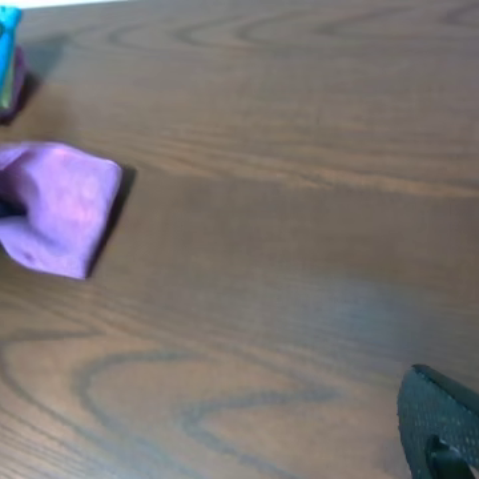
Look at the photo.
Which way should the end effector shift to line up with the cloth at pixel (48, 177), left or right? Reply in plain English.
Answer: Relative to my fingers, the cloth at pixel (48, 177) is on my left.
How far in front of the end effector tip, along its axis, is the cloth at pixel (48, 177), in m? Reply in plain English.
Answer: Looking down the gripper's axis, the fingertips are behind the cloth at pixel (48, 177) by 0.35 metres.
